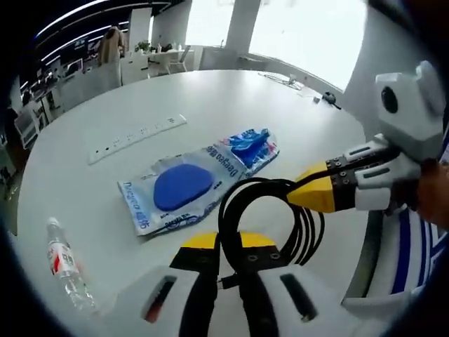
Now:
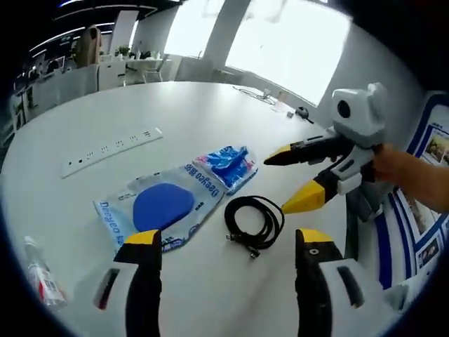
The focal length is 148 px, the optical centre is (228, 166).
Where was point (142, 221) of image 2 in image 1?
[162, 199]
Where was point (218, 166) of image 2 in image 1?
[238, 147]
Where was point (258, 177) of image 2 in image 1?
[279, 160]
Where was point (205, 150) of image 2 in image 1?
[227, 133]
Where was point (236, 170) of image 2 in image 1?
[256, 151]
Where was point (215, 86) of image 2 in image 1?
[240, 73]
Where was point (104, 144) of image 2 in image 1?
[130, 132]
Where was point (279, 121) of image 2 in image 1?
[305, 106]
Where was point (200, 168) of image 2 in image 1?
[220, 149]
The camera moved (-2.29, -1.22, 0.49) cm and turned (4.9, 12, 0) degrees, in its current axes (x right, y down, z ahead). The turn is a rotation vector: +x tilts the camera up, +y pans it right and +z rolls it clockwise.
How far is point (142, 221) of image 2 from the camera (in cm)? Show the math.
Same point in image 1: (162, 199)
Lens distortion: too large to triangulate
Estimated depth ≈ 18.0 cm
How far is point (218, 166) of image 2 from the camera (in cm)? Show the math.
Same point in image 1: (238, 147)
Lens distortion: small
Corrected for the turn = (238, 147) rotated by (-4.9, -12, 0) degrees = (207, 160)
Parallax in x = 207 − 218 = -11 px
Pixels from centre = 207 − 228 = -21 px
Depth = (focal length × move right − pixels from centre × move ahead) / parallax = (148 × (-2.29) − (-21) × 0.49) / (-11) = (-338.92 − (-10.29)) / (-11) = -328.63 / (-11) = 29.9 cm
